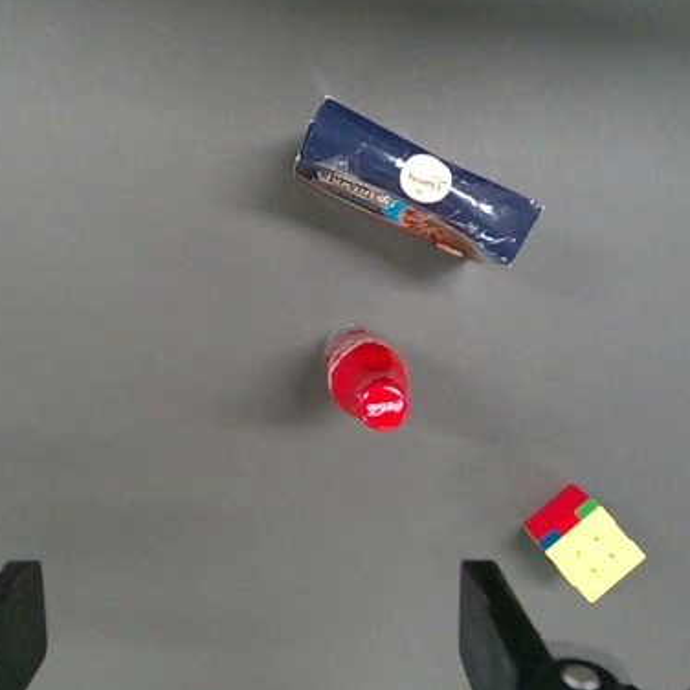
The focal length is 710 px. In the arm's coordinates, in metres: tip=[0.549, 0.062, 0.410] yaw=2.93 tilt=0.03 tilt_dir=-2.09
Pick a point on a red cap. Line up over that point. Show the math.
Red cap: at (380, 399)
Spot straight below the gripper: (275, 348)
Offset right in the image ≈ 0.061 m
Offset up in the image ≈ -0.007 m
Image right, in the arm's axes = (cos(yaw), sin(yaw)) = (cos(2.93), sin(2.93)) = (-0.978, 0.210)
Image up, in the arm's axes = (-sin(yaw), cos(yaw)) = (-0.210, -0.978)
Move = offset right * image right + offset up * image up = 0.061 * (-0.978, 0.210) + (-0.007) * (-0.210, -0.978) = (-0.058, 0.020) m
Goal = tip + move = (0.549, 0.062) + (-0.058, 0.020) = (0.491, 0.082) m
Distance to move = sqrt((-0.058)^2 + 0.020^2) = 0.061 m
Already lined up (within 0.02 m)? 0.061 >= 0.02, so no
